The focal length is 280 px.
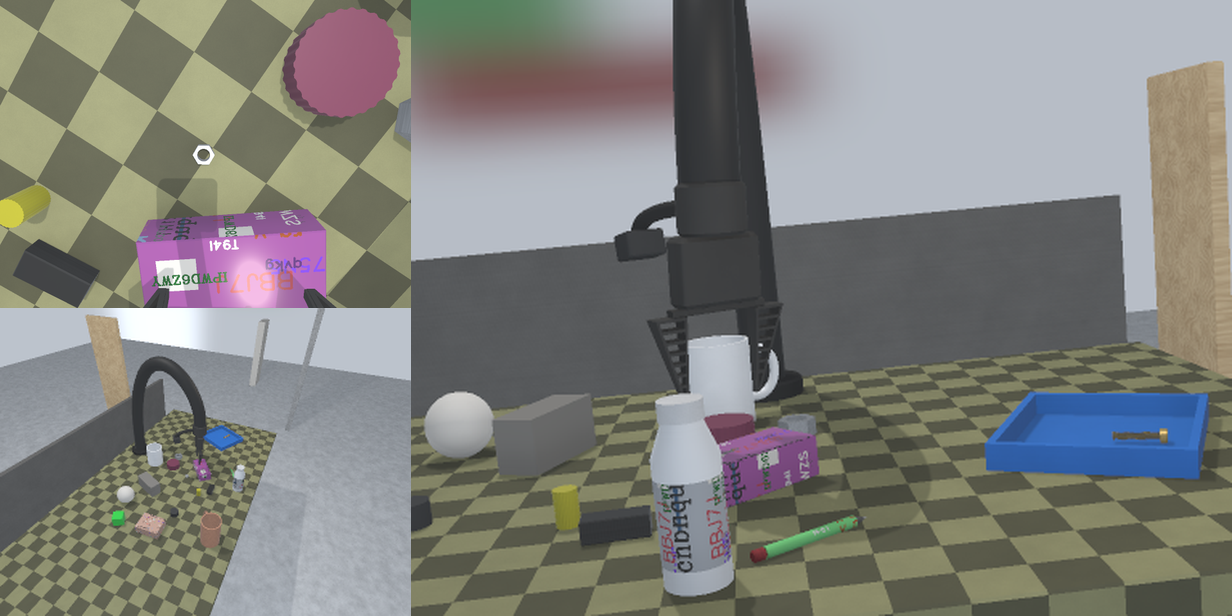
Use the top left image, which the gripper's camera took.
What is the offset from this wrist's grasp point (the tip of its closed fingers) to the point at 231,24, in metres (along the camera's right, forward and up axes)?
(0.002, 0.047, 0.148)

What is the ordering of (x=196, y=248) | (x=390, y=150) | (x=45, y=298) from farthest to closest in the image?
(x=45, y=298)
(x=390, y=150)
(x=196, y=248)

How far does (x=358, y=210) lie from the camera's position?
19.9 cm

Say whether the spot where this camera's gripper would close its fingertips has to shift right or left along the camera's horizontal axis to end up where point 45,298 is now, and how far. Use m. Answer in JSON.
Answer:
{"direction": "left", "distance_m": 0.140}

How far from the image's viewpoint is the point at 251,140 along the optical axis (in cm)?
19.1

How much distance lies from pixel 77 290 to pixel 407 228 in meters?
0.241

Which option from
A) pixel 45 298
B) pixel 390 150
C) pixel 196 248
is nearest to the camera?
pixel 196 248

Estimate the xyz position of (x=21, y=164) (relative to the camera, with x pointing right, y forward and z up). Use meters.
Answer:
(-0.131, 0.198, -0.008)

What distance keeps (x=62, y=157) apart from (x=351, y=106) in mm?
192

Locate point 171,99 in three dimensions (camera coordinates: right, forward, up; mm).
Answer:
(-23, 187, 37)

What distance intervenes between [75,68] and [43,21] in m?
0.034

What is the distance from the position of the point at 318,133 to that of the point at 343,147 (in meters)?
0.020

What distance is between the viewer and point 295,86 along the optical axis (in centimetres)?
16.1

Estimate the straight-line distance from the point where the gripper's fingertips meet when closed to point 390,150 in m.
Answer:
0.144

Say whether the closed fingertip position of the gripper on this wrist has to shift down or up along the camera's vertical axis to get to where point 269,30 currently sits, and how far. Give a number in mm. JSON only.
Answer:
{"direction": "up", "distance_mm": 144}

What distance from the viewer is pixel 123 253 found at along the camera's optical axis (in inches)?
8.24

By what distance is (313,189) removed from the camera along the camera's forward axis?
19.7cm

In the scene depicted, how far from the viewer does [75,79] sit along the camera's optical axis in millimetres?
186

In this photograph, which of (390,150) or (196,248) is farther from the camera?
(390,150)

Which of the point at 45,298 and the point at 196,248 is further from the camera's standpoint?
the point at 45,298

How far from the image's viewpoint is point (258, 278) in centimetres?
17.2

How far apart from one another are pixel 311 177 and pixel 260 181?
0.035 metres

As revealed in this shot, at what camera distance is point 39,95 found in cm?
18.8

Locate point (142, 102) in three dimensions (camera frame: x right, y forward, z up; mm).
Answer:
(-43, 188, 35)

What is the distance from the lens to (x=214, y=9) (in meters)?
0.176

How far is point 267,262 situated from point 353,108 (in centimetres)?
10.5
